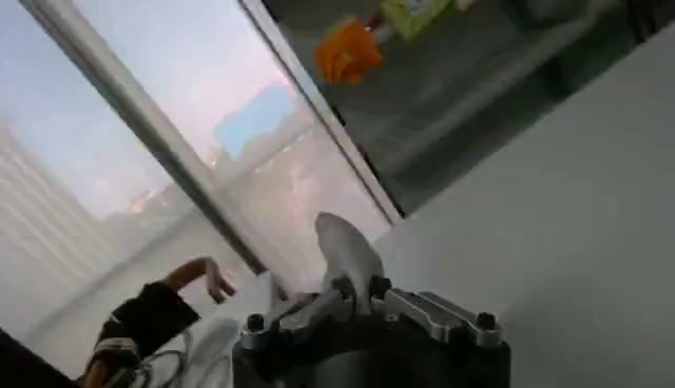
Tell me: the pale worktop @ (571, 210) or the point at (84, 217), which is nearer the camera?

When the pale worktop @ (571, 210) and the point at (84, 217) are compared by distance to the camera, the closer is the pale worktop @ (571, 210).

Is the point at (136, 355) located more distant from the camera compared to the point at (482, 153)? (Y/N)

N

Where along the depth axis is the point at (639, 118), counting from the camera?

The camera sees the point at (639, 118) at a depth of 1.6 feet.

More than 10 feet between the camera and the point at (20, 103)? (Y/N)

N

Need depth of the point at (201, 268) from the camera.

Looking through the camera, the point at (201, 268) is about 5.2 feet away.

what depth is the point at (469, 265) at

The point at (469, 265) is at a depth of 1.4 feet.

